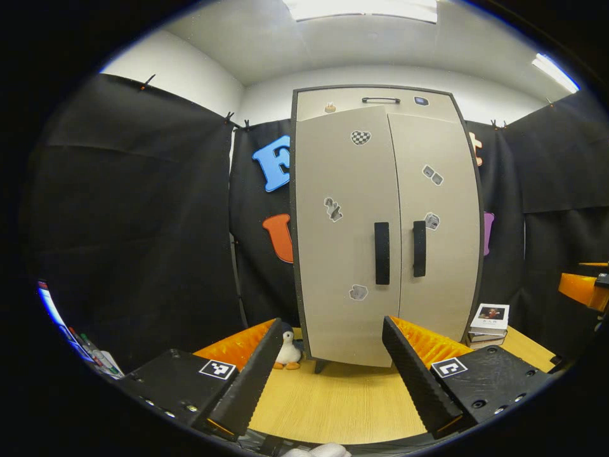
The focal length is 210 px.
- Please determine how far apart the spot at (x=308, y=372) and the spot at (x=203, y=256) are.
A: 35.9 cm
B: 83.2 cm
C: 126.8 cm
D: 54.6 cm
- B
- What's the distance from my viewpoint to the spot at (x=313, y=358)?
A: 55.5 cm
B: 85.8 cm
C: 132.7 cm
- A
- which is nearer, the spot at (x=311, y=263) or the spot at (x=420, y=262)
A: the spot at (x=420, y=262)
B: the spot at (x=311, y=263)
- A
- How far does the spot at (x=418, y=247) sit from the spot at (x=420, y=262)?
A: 3.8 cm
B: 1.4 cm
C: 2.3 cm
- A
- Distance of the spot at (x=308, y=372) from the lens?
A: 92.9 cm
B: 63.3 cm
- B
- What distance is the spot at (x=418, y=247) from the camera at?
A: 37.1 cm
B: 20.0 cm
C: 128.3 cm
D: 69.0 cm
- A
